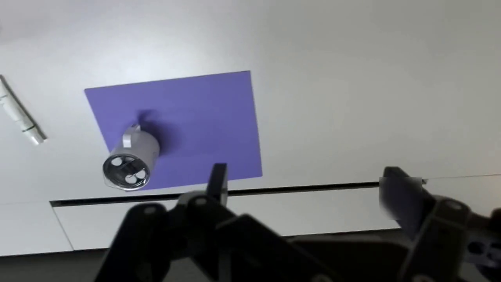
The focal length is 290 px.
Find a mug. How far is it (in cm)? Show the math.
Position in the image: (129, 163)
Edges: (115, 187), (151, 135)
Size in the image = √((151 - 115)² + (187 - 135)²) = 63 px
Actual size ≈ 12.2 cm
Depth = focal length · actual size / size in the image = 290 · 12.2 / 63 = 56.2 cm
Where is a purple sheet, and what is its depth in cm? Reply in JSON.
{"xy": [195, 112], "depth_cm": 58.8}
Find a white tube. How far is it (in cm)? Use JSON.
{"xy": [9, 104], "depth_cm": 54.0}
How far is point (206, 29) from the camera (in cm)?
51.1
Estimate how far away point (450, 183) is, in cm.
73.7
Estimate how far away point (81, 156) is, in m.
0.624
